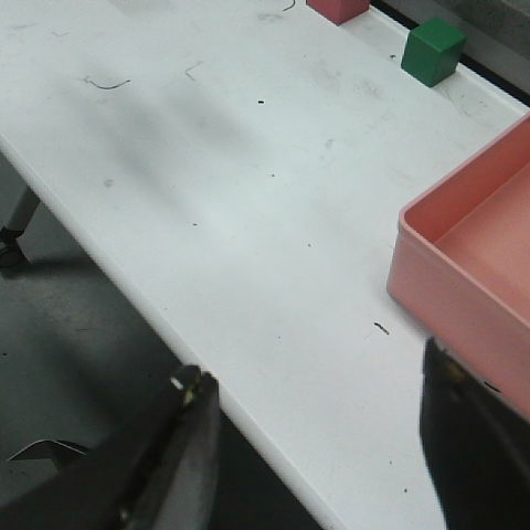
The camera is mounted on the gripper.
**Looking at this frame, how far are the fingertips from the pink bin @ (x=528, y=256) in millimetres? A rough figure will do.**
About 441 mm

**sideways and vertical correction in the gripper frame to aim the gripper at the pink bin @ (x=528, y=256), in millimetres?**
200 mm to the right, 111 mm down

